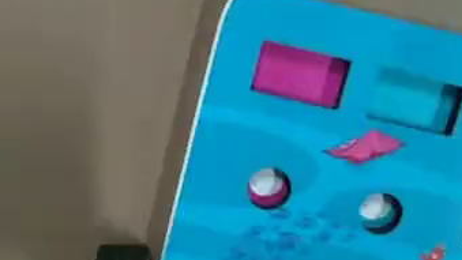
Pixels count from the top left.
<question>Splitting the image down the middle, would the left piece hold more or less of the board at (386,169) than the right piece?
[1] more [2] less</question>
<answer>2</answer>
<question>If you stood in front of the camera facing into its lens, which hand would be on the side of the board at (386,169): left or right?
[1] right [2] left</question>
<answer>2</answer>
